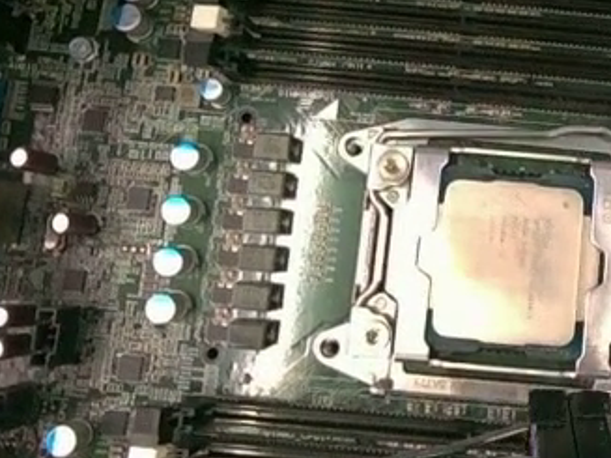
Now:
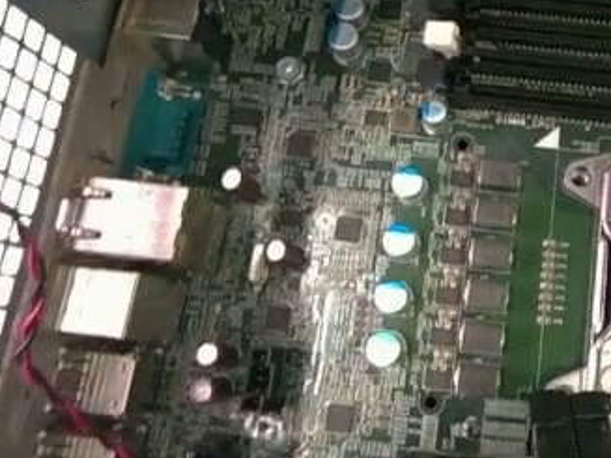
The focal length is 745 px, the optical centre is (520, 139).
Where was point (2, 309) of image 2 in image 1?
out of view
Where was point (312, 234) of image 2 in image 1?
[107, 203]
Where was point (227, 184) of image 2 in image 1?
[15, 162]
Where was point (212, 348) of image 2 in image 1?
[2, 312]
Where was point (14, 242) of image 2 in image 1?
out of view
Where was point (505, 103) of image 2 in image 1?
[287, 77]
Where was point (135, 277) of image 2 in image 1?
out of view
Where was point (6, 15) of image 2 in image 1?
out of view
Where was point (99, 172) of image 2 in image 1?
out of view
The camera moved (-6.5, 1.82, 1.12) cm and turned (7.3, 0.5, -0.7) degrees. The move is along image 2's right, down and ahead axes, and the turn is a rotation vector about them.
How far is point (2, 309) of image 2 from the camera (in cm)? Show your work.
Same point in image 1: out of view, so can't triangulate
Depth ≈ 14.6 cm
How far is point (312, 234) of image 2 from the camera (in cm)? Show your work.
Same point in image 1: (107, 203)
Lens distortion: small
With the camera's turn undone = (107, 203) rotated by (-7.3, -0.5, 0.7) degrees = (89, 296)
Disparity in x = 89 - 312 = -223 px
Pixels from centre = 89 - 520 = -431 px
Depth = (focal length · move right - pixels from centre · move ahead) / disparity = (745 · (-6.5) - (-431) · 1.12) / (-223) = (-4842.5 - (-482.72)) / (-223) = -4359.78 / (-223) = 19.6 cm
